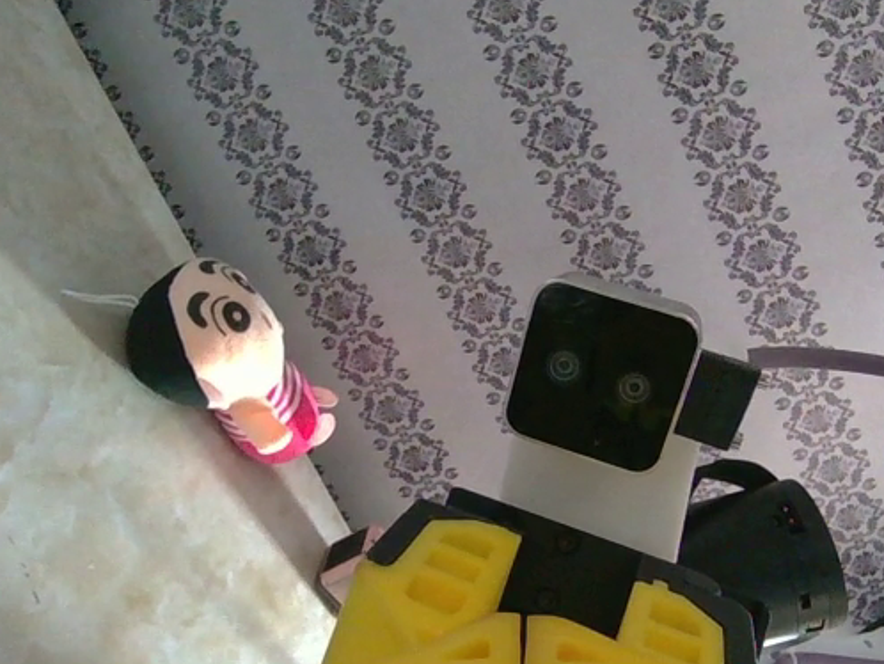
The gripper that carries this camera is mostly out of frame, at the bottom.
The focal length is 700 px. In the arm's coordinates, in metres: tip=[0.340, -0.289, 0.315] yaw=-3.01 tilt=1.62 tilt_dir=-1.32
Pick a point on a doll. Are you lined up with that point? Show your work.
Doll: pixel (224, 363)
Where the gripper would land if lowered vertically: left of the image
Error right in the image ≈ -0.026 m (as if seen from straight overhead; perspective puts the point's pixel right of the landing spot)
Error up in the image ≈ 0.371 m
Image right, in the arm's axes = (cos(yaw), sin(yaw)) = (cos(-3.01), sin(-3.01)) = (-0.991, -0.131)
Image up, in the arm's axes = (-sin(yaw), cos(yaw)) = (0.131, -0.991)
Move = error right · image right + error up · image up = -0.026 · (-0.991, -0.131) + 0.371 · (0.131, -0.991) = (0.074, -0.364) m
New position = tip + move = (0.340, -0.289) + (0.074, -0.364) = (0.414, -0.653) m
Length of the move = √(0.074² + (-0.364)²) = 0.371 m
Lined up (within 0.02 m)? 0.371 ≥ 0.02, so no
